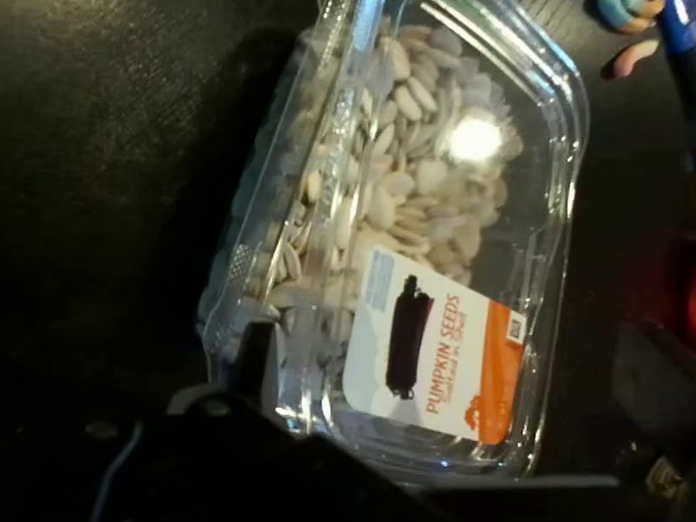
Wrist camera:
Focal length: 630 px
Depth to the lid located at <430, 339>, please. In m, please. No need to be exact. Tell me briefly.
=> The camera is separated from the lid located at <430, 339> by 0.23 metres.
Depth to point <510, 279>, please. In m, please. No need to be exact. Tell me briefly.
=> The camera is separated from point <510, 279> by 0.29 metres.
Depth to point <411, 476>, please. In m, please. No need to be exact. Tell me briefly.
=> The camera is separated from point <411, 476> by 0.22 metres.
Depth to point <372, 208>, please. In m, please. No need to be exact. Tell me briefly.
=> The camera is separated from point <372, 208> by 0.25 metres.
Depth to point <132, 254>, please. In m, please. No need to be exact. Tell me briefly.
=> The camera is separated from point <132, 254> by 0.23 metres.
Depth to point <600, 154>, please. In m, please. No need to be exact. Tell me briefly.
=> The camera is separated from point <600, 154> by 0.42 metres.
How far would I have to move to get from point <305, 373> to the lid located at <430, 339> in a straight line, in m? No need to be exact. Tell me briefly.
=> The Euclidean distance from point <305, 373> to the lid located at <430, 339> measures 0.05 metres.
